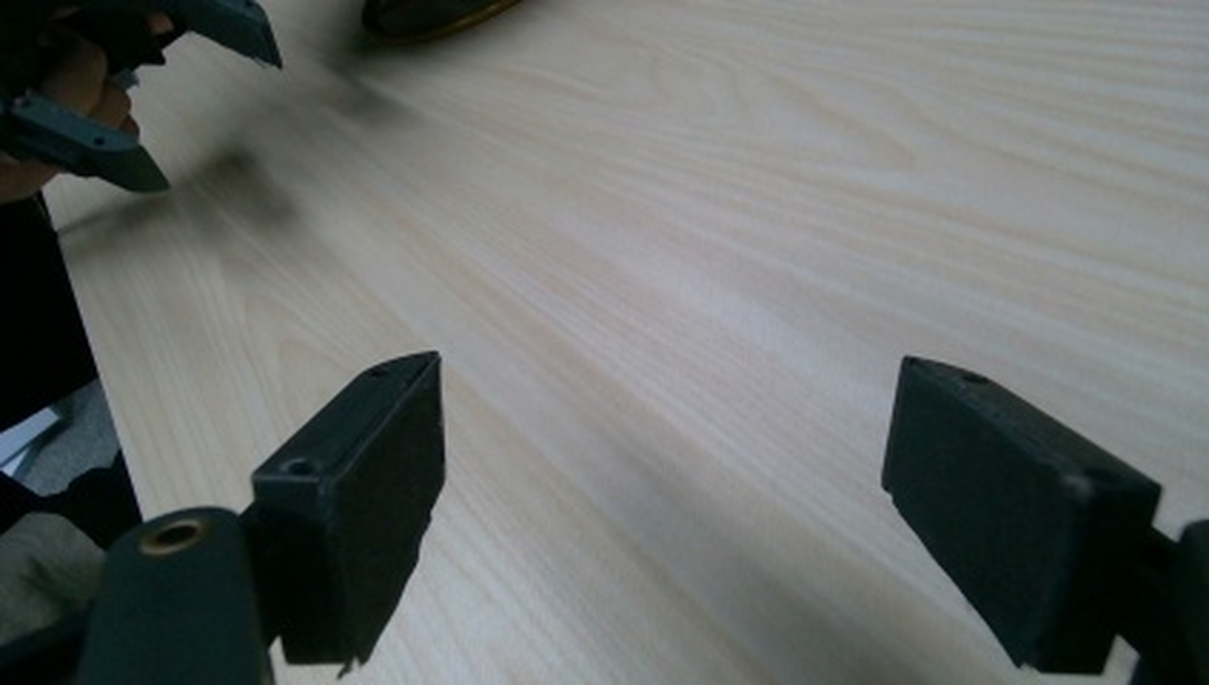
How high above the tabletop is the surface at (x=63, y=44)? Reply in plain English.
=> It's 8.6 centimetres up.
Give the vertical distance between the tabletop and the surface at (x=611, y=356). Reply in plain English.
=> Its height is 0.0 centimetres.
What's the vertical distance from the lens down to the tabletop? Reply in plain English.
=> It's 14.0 centimetres up.
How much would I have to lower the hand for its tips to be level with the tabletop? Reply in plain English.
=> The tips are 4.6 centimetres up.
